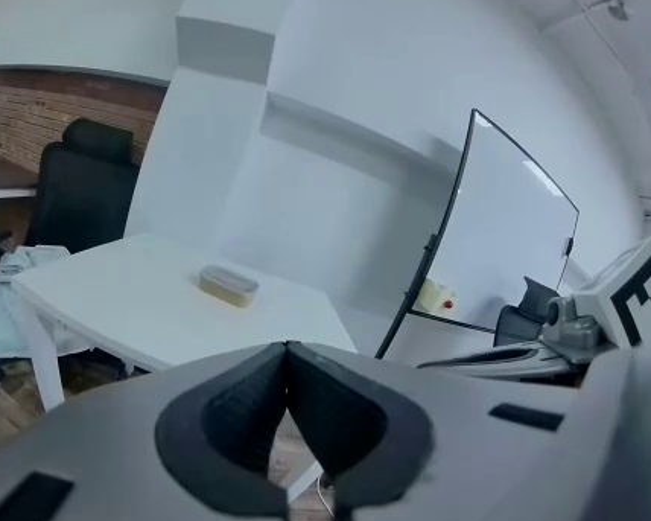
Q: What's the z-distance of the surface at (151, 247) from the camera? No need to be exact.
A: Estimated at 26 inches.
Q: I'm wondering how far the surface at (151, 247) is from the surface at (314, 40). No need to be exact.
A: It's about 43 inches.
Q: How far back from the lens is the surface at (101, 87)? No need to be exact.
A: Approximately 26 inches.
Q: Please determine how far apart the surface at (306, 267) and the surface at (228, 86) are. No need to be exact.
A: About 35 inches apart.
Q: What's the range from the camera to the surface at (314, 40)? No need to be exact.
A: About 29 inches from the camera.
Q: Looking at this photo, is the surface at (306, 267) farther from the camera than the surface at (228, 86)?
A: Yes
